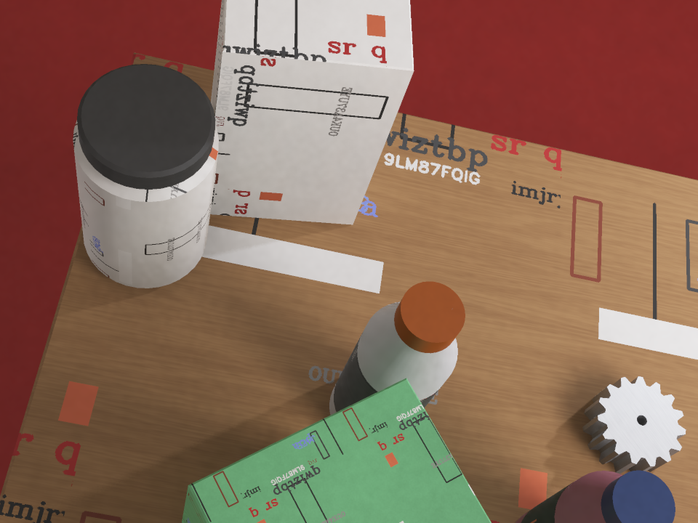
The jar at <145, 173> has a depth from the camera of 47.4 cm.
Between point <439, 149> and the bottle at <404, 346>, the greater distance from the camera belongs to point <439, 149>.
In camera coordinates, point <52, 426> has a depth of 54.1 cm.
